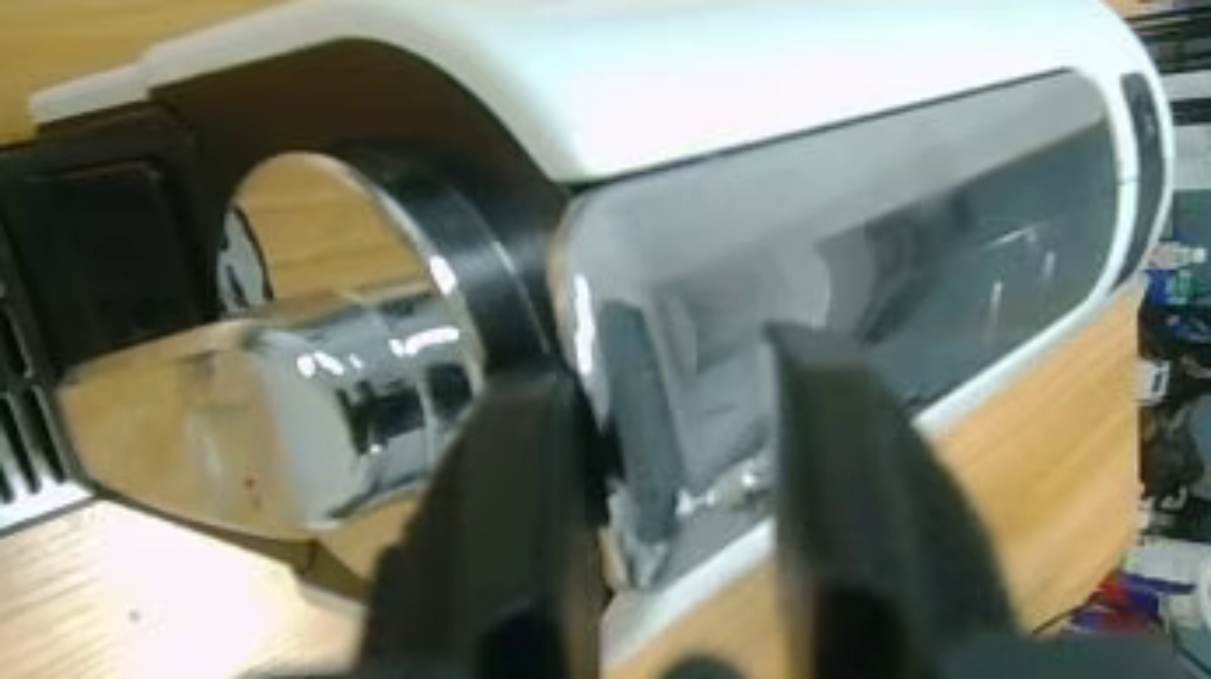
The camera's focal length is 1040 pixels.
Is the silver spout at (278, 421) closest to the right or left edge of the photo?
Left
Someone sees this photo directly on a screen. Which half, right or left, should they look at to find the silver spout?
Left
